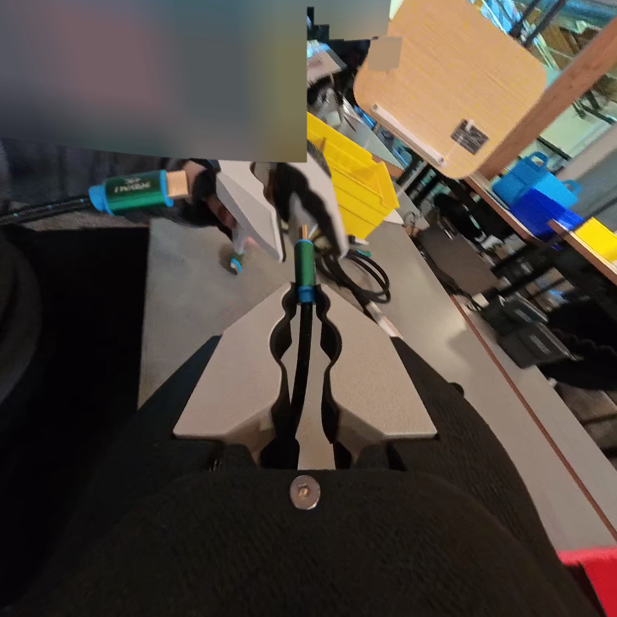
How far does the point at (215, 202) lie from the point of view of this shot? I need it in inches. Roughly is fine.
The depth is 8 inches.

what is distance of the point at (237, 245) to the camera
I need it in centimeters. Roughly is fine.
18 centimeters or so.

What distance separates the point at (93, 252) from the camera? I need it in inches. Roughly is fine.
Roughly 14 inches.

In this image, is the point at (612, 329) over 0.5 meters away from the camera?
yes

